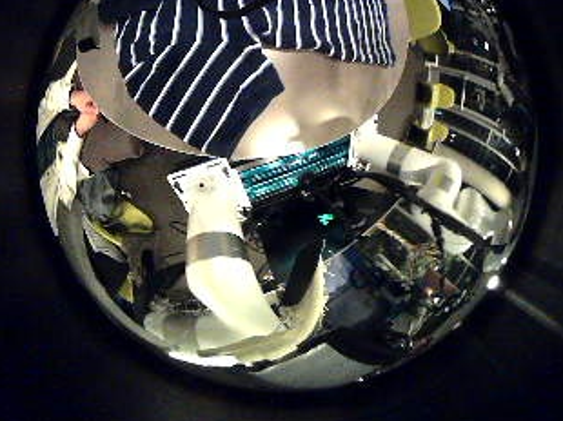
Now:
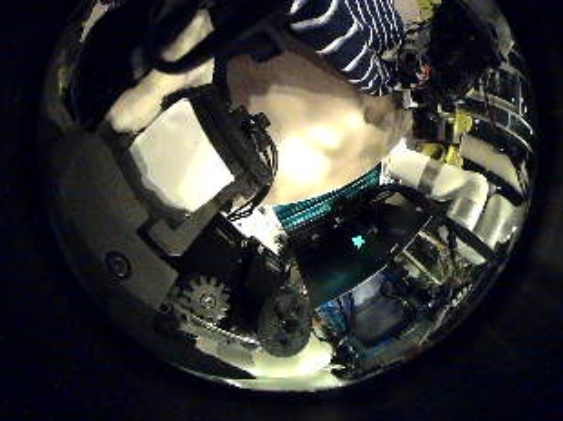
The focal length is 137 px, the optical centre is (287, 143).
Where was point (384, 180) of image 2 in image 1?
[353, 163]
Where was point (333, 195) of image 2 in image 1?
[300, 167]
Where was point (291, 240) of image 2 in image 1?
[255, 212]
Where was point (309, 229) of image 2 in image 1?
[274, 202]
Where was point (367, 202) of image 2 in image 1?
[336, 183]
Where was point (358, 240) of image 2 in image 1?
[325, 218]
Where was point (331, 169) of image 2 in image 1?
[297, 128]
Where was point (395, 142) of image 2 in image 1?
[363, 119]
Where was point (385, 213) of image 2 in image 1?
[353, 194]
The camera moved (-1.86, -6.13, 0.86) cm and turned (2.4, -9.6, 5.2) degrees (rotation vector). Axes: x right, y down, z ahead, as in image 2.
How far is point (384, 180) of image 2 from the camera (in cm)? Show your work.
Same point in image 1: (353, 163)
Lens distortion: too large to triangulate
Depth by eye ≈ 37.5 cm
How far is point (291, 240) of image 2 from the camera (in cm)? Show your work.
Same point in image 1: (255, 212)
Lens distortion: too large to triangulate
Depth by eye ≈ 32.5 cm
